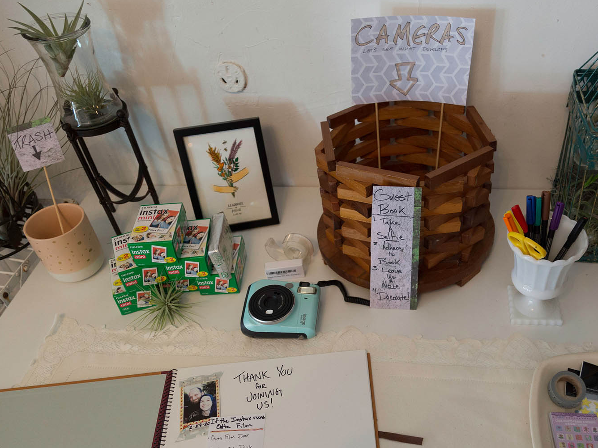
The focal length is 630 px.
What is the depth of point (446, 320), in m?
0.952
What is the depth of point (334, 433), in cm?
82.1
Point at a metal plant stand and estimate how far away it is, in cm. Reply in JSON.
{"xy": [93, 169], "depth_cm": 102.7}
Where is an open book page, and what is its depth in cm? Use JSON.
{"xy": [292, 430], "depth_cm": 82.4}
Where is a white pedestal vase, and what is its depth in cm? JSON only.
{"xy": [543, 280], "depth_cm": 89.5}
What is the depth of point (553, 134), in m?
1.079
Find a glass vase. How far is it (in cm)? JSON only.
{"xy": [76, 75], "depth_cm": 95.6}
